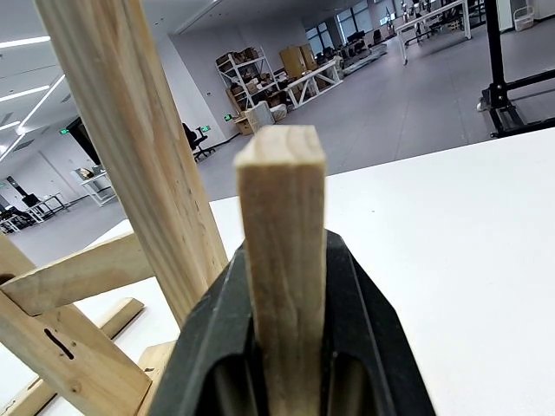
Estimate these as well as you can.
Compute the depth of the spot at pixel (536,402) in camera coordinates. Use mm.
It's about 120 millimeters away.
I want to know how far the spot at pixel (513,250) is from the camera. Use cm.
Approximately 19.0 centimeters.
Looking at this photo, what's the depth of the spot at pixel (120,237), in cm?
About 13.7 centimeters from the camera.
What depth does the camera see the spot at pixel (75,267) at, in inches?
Around 5.8 inches.
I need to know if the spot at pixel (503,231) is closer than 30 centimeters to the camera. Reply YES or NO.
YES
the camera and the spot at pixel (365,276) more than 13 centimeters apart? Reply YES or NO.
NO
